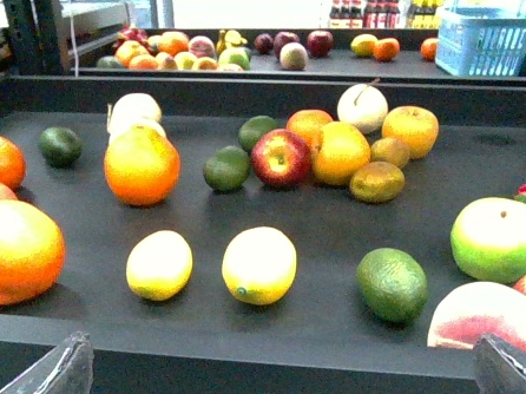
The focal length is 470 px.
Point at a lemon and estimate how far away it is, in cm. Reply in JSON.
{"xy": [260, 256], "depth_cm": 40.8}
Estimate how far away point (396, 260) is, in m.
0.41
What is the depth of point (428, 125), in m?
0.73
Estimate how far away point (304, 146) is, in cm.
66.1
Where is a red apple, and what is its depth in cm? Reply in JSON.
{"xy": [281, 156], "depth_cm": 64.7}
